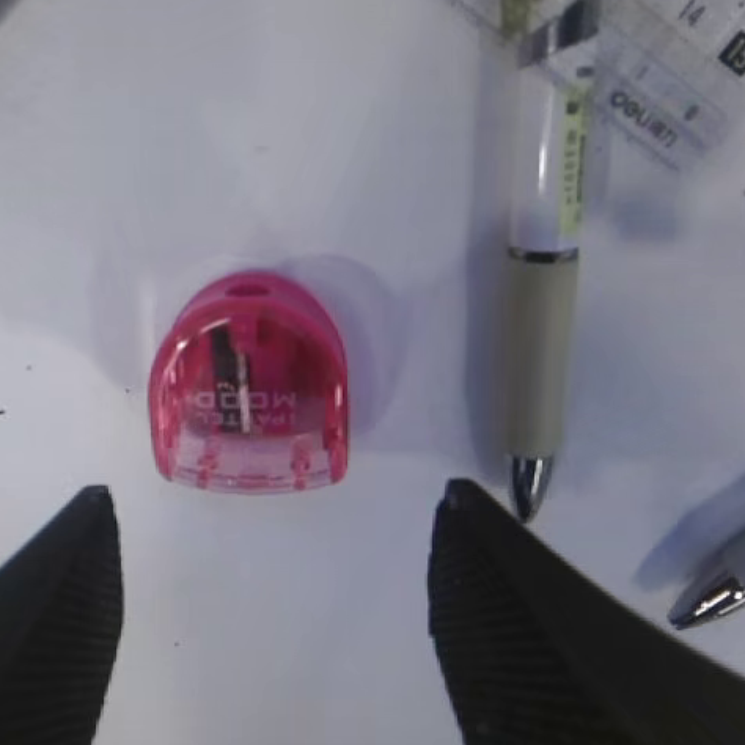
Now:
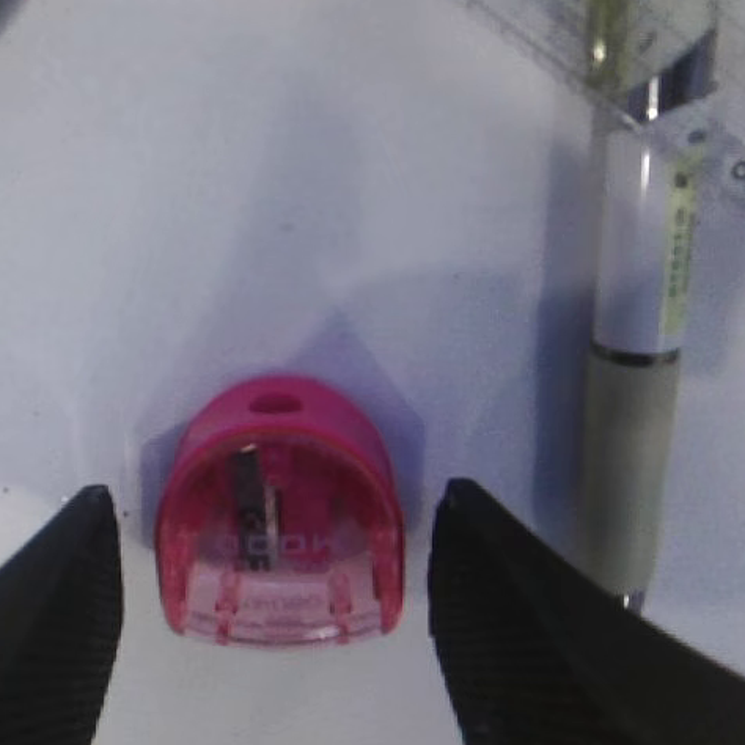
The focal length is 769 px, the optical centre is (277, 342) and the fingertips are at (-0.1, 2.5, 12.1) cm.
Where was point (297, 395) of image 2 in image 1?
[267, 285]
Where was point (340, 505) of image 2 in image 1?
[297, 372]
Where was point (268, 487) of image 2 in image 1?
[239, 356]
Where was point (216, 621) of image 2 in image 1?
[197, 472]
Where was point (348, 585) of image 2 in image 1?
[307, 449]
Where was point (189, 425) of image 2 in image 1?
[180, 309]
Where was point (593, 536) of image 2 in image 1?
[513, 406]
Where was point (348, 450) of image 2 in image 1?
[305, 326]
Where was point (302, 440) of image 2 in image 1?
[267, 316]
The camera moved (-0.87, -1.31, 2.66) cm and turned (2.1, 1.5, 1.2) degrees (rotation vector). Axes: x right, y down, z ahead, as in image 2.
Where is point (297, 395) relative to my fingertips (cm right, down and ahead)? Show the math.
Match in image 1: (267, 285)
Lens distortion: small
With the camera's turn undone = (267, 285) rotated by (-2.1, -1.5, -1.2) degrees = (246, 314)
Shift in y = 314 - 395 = -81 px
Pixels from centre = 314 - 342 = -28 px
Depth = (focal length · move down - pixels from centre · move ahead) / shift = (769 · (-1.31) - (-28) · 2.66) / (-81) = (-1007.39 - (-74.48)) / (-81) = -932.91 / (-81) = 11.5 cm
Right of the camera = (x - centre x) · depth / focal length = (297 - 277) · 11.5 / 769 = 0.3 cm
Down from the camera = (y - centre y) · depth / focal length = (395 - 342) · 11.5 / 769 = 0.8 cm
Offset = (right, down, depth) - fingertips = (0.3, 0.8, 11.5) - (-0.1, 2.5, 12.1) = (0.4, -1.7, -0.6) cm
Would closing now pinch that exact spot? no
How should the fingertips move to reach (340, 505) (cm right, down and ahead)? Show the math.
Match in image 1: (297, 372)
Lens distortion: small
With the camera's turn undone = (297, 372) rotated by (-2.1, -1.5, -1.2) degrees = (278, 400)
Shift in y = 400 - 505 = -105 px
Pixels from centre = 400 - 342 = 58 px
Depth = (focal length · move down - pixels from centre · move ahead) / shift = (769 · (-1.31) - 58 · 2.66) / (-105) = (-1007.39 - 154.28) / (-105) = -1161.67 / (-105) = 11.1 cm
Right of the camera = (x - centre x) · depth / focal length = (340 - 277) · 11.1 / 769 = 0.9 cm
Down from the camera = (y - centre y) · depth / focal length = (505 - 342) · 11.1 / 769 = 2.4 cm
Offset = (right, down, depth) - fingertips = (0.9, 2.4, 11.1) - (-0.1, 2.5, 12.1) = (1.0, -0.1, -1.0) cm
Would closing now pinch that exact spot? yes
